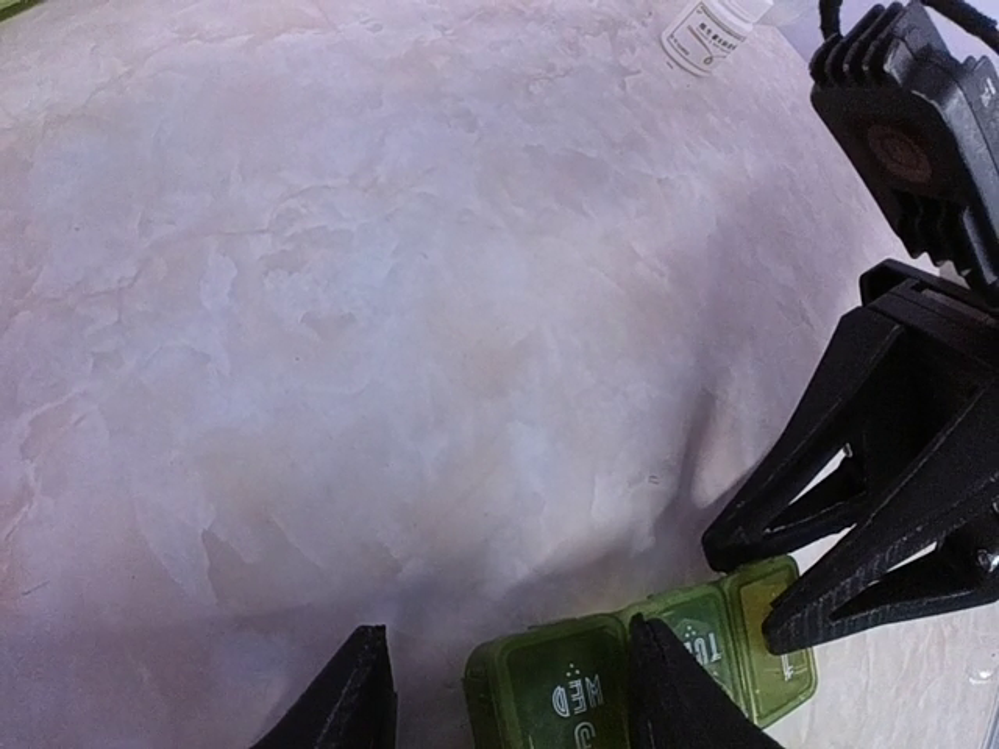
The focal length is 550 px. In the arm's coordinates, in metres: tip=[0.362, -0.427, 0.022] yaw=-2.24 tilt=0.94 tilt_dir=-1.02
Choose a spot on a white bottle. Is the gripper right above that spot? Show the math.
White bottle: at (709, 30)
Where the gripper would land: (507, 647)
Offset right in the image ≈ 0.109 m
Offset up in the image ≈ 0.252 m
Image right, in the arm's axes = (cos(yaw), sin(yaw)) = (cos(-2.24), sin(-2.24)) = (-0.620, -0.784)
Image up, in the arm's axes = (-sin(yaw), cos(yaw)) = (0.784, -0.620)
Move = offset right × image right + offset up × image up = 0.109 × (-0.620, -0.784) + 0.252 × (0.784, -0.620) = (0.130, -0.242) m
Target = tip + move = (0.362, -0.427) + (0.130, -0.242) = (0.492, -0.669) m
Distance to move = √(0.130² + (-0.242)²) = 0.275 m
Lined up (within 0.02 m)? 0.275 ≥ 0.02, so no
